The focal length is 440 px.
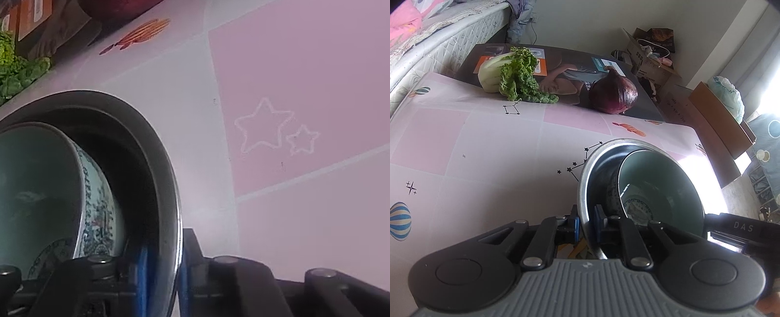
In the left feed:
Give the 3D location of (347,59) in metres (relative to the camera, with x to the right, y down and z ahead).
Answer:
(0.067, -0.042, 0.182)

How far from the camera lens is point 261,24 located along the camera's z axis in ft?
0.716

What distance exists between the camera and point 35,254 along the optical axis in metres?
0.183

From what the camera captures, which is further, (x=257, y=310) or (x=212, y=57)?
(x=212, y=57)

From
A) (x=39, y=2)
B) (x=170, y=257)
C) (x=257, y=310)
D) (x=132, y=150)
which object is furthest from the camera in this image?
(x=39, y=2)

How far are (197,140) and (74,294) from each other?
0.433ft

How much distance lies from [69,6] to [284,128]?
0.375 metres

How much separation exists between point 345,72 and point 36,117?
13.4cm

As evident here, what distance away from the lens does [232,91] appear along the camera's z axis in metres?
0.209

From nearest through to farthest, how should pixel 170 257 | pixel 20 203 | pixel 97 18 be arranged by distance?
pixel 170 257 → pixel 20 203 → pixel 97 18

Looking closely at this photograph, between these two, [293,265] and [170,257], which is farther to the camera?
[293,265]

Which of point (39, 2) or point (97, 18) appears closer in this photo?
point (97, 18)

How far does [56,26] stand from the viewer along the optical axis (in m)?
0.464

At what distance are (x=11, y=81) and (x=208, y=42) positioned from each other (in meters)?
0.238

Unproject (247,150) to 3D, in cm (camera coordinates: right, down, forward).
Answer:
(2.3, -0.4, 19.1)

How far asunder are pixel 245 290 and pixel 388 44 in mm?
136

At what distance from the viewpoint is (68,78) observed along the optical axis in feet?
1.003

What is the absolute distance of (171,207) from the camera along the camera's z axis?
13.4cm

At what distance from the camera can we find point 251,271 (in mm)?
97

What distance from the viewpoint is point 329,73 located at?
185 millimetres

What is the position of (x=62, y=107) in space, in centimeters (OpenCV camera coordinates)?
(-5.4, -2.0, 17.5)

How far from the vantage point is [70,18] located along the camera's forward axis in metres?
0.456

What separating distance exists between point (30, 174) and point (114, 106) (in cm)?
5.0
